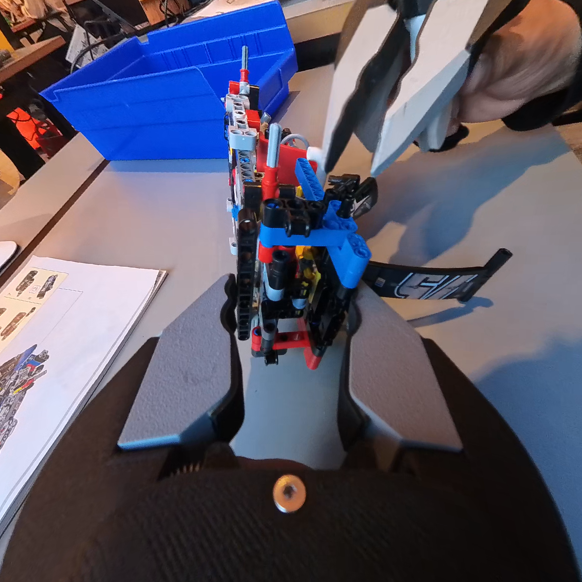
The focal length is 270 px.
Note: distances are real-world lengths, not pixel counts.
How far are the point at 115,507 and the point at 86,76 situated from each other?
59.3cm

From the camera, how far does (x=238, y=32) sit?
1.419 feet

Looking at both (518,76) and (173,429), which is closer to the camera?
(173,429)

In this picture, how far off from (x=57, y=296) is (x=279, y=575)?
0.340 meters

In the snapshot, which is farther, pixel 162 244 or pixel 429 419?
pixel 162 244

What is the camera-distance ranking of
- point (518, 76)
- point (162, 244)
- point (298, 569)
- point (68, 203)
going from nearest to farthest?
point (298, 569)
point (518, 76)
point (162, 244)
point (68, 203)

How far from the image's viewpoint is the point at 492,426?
6.4 cm

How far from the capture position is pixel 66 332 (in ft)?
0.808

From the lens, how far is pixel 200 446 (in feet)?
0.210

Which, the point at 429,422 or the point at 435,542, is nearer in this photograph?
the point at 435,542

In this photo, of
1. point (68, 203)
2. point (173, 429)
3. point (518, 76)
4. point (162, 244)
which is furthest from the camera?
point (68, 203)

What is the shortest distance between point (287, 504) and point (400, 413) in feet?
0.112

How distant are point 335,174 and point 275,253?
9.02 inches

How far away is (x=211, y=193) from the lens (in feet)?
1.107

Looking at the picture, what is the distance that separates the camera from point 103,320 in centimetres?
24.5

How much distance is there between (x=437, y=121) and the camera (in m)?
0.162

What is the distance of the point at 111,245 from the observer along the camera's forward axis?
1.045 feet

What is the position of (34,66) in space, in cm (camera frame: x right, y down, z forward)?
(-140.9, -122.4, 157.2)

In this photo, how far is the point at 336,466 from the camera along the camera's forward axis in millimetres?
143

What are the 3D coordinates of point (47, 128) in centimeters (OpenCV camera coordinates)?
(-190.0, -126.2, 221.2)

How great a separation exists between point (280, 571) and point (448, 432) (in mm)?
46

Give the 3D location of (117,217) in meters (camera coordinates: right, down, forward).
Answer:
(-0.221, -0.091, 0.354)

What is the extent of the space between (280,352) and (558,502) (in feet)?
0.475
